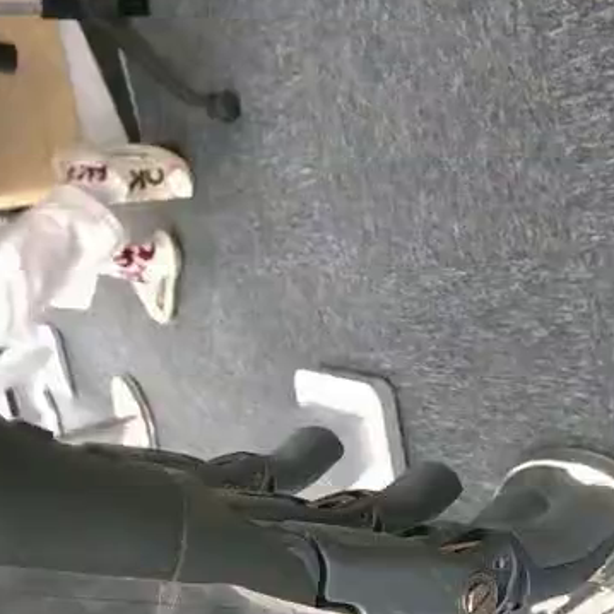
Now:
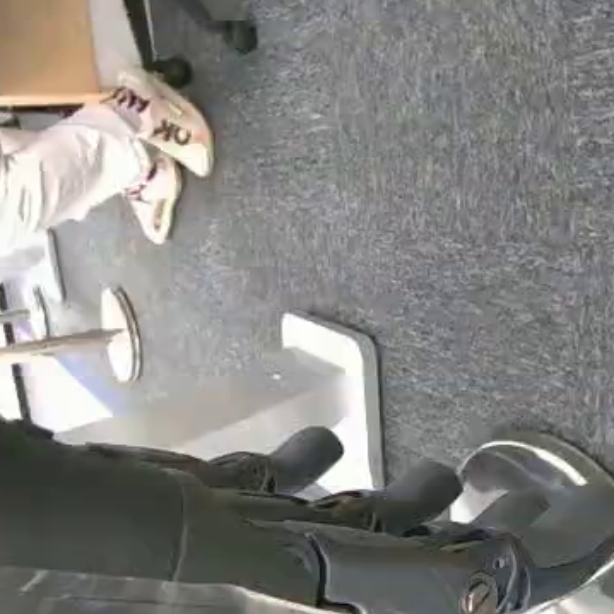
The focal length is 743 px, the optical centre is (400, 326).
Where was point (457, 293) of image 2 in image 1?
[466, 320]
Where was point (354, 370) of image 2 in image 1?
[373, 416]
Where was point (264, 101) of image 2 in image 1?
[253, 166]
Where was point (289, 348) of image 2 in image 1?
[305, 404]
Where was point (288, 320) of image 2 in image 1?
[300, 377]
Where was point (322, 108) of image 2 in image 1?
[311, 162]
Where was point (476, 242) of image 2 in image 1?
[479, 266]
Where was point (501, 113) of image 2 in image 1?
[488, 136]
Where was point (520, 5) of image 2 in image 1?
[492, 30]
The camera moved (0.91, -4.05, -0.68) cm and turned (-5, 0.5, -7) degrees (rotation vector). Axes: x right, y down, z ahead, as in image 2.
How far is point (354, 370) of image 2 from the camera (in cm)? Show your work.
In image 1: (373, 416)
Lens distortion: small
Corrected for the turn = (373, 416) rotated by (5, -0.5, 7) degrees = (360, 347)
Shift in y = 347 − 370 = -23 px
Pixels from centre = 347 − 326 = 21 px
Depth = (focal length × move down − pixels from centre × move ahead) / shift = (743 × (-4.05) − 21 × (-0.68)) / (-23) = (-3009.15 − (-14.28)) / (-23) = -2994.87 / (-23) = 130.2 cm
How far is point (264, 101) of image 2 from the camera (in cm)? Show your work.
In image 1: (253, 166)
Lens distortion: small
Corrected for the turn = (253, 166) rotated by (5, -0.5, 7) degrees = (268, 79)
Shift in y = 79 − 101 = -22 px
Pixels from centre = 79 − 326 = -247 px
Depth = (focal length × move down − pixels from centre × move ahead) / shift = (743 × (-4.05) − (-247) × (-0.68)) / (-22) = (-3009.15 − 167.96) / (-22) = -3177.11 / (-22) = 144.4 cm
